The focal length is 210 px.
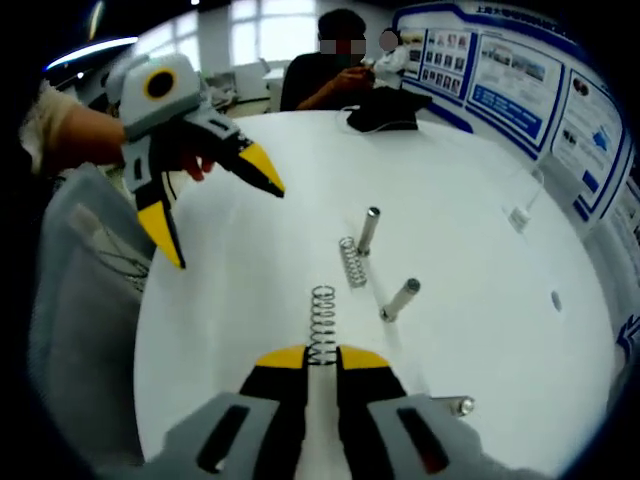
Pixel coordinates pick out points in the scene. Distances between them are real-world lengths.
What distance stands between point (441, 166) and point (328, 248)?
13.24 inches

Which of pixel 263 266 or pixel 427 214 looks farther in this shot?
pixel 427 214

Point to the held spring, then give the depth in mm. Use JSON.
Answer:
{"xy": [323, 319], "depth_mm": 176}

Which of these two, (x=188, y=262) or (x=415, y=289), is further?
(x=188, y=262)

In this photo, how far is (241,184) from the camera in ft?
0.955

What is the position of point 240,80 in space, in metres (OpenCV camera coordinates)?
(-1.716, -3.462, 3.082)

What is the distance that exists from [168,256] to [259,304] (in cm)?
9.8

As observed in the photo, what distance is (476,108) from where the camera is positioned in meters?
1.570

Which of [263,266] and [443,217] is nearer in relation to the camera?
[263,266]

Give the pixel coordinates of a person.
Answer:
(339, 59)

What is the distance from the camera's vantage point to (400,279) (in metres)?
0.204

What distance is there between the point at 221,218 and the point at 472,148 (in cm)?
73.5

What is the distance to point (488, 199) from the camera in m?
0.320

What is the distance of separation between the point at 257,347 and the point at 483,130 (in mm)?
2786

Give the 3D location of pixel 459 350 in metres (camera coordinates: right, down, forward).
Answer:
(0.131, 0.099, 0.155)

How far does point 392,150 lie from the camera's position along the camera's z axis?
393 mm

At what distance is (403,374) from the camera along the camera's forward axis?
145 millimetres

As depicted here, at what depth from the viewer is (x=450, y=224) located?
26.1 cm

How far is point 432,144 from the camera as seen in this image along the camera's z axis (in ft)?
1.484
